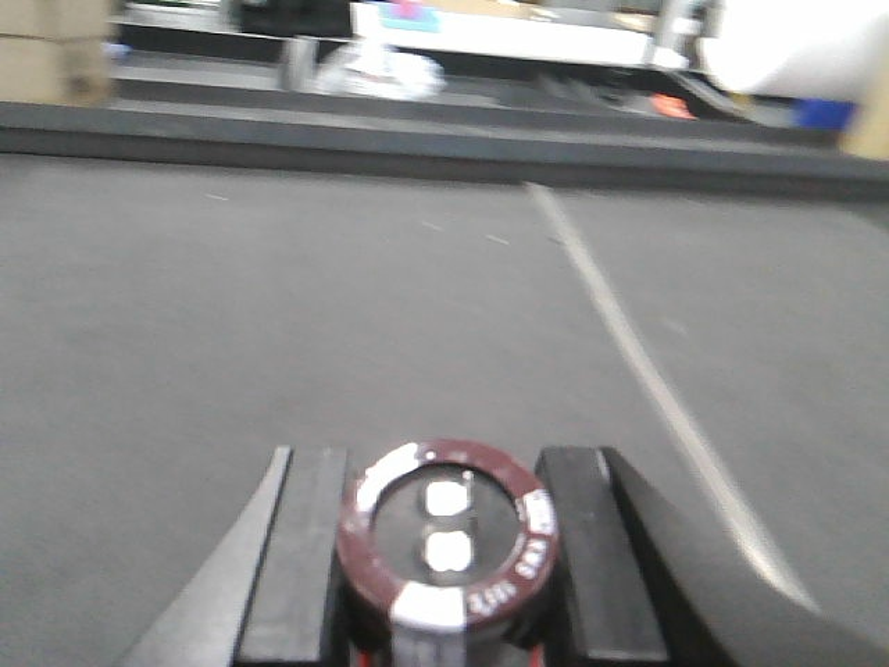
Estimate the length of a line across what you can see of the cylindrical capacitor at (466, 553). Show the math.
True span: about 2.8 cm
Endpoints: (338, 553), (556, 553)
Span in the image = 556 - 338 = 218 px
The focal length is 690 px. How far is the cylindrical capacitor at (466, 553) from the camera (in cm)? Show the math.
Depth = focal length * true span / span in the image = 690 * 2.8 / 218 = 8.9 cm
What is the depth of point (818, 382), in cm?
74.5
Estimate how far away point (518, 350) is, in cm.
73.2
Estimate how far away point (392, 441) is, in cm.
59.7
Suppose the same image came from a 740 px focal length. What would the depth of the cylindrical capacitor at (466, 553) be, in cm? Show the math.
Depth = focal length * true span / span in the image = 740 * 2.8 / 218 = 9.5 cm
